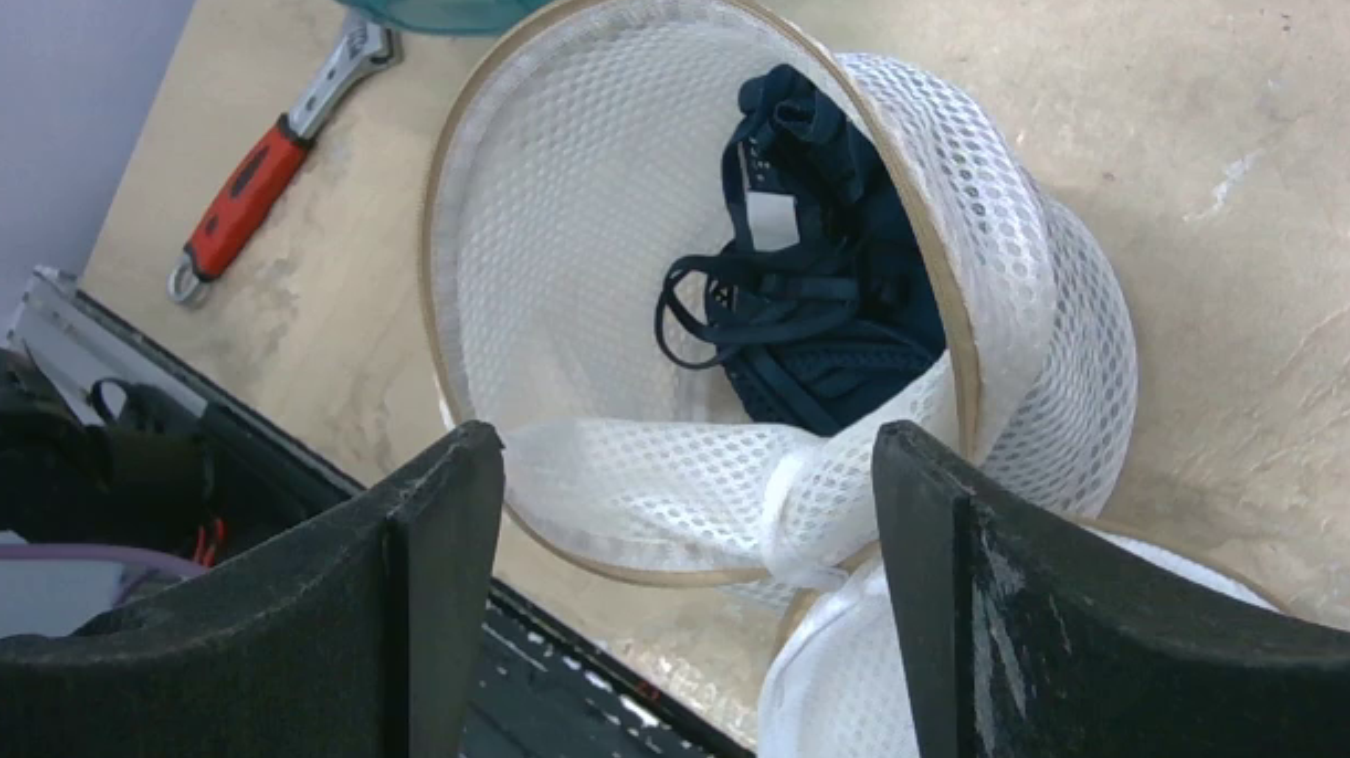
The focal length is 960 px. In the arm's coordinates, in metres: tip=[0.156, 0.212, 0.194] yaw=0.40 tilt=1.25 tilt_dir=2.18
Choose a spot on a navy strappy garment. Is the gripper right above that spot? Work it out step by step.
Navy strappy garment: at (803, 317)
Going straight down, the gripper lands at: (1012, 536)
Offset right in the picture ≈ -0.051 m
Offset up in the picture ≈ 0.070 m
Picture right, in the arm's axes = (cos(yaw), sin(yaw)) = (cos(0.40), sin(0.40)) = (0.921, 0.389)
Picture up, in the arm's axes = (-sin(yaw), cos(yaw)) = (-0.389, 0.921)
Move = offset right × picture right + offset up × picture up = -0.051 × (0.921, 0.389) + 0.070 × (-0.389, 0.921) = (-0.074, 0.045) m
Target = tip + move = (0.156, 0.212) + (-0.074, 0.045) = (0.082, 0.257) m
Distance to move = √((-0.074)² + 0.045²) = 0.087 m
Lined up (within 0.02 m)? 0.087 ≥ 0.02, so no
